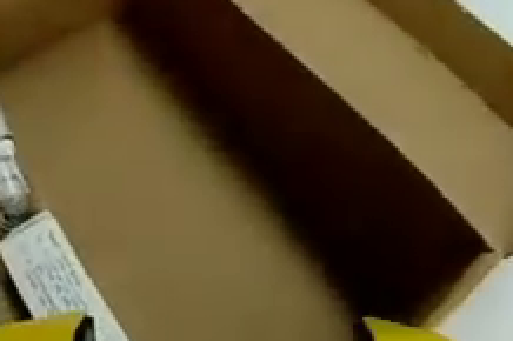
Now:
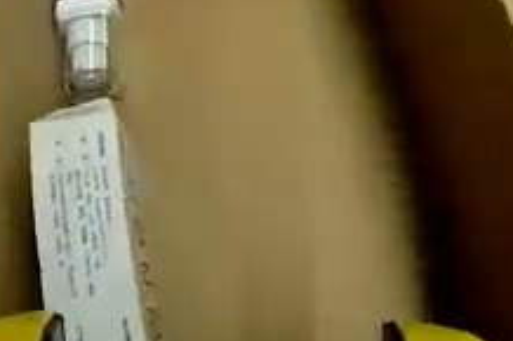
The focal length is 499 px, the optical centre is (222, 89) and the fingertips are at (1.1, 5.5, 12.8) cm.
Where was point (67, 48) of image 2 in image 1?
out of view
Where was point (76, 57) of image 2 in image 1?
[1, 192]
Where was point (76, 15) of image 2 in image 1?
out of view
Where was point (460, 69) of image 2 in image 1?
[275, 105]
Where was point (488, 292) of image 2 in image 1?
[360, 246]
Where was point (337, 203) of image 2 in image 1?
[231, 236]
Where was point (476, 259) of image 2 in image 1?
[344, 228]
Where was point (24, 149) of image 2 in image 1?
out of view
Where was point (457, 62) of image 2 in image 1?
[272, 101]
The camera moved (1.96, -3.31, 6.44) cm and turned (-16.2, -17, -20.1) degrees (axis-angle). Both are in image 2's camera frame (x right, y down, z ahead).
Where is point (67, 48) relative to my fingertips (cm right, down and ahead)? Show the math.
In image 1: out of view, so can't triangulate
Depth ≈ 20.4 cm
Right of the camera ≈ -6.6 cm
Down from the camera ≈ -1.7 cm
Offset = (right, down, depth) - fingertips = (-6.6, -1.7, 20.4) - (1.1, 5.5, 12.8) = (-7.7, -7.2, 7.6) cm
If I closed now, would that point be between the fingertips? no
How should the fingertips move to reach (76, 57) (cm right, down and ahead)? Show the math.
In image 1: (1, 192)
Lens distortion: too large to triangulate
Depth ≈ 20.1 cm
Right of the camera ≈ -6.1 cm
Down from the camera ≈ -1.3 cm
Offset = (right, down, depth) - fingertips = (-6.1, -1.3, 20.1) - (1.1, 5.5, 12.8) = (-7.2, -6.8, 7.3) cm
If I closed now, would that point be between the fingertips? no
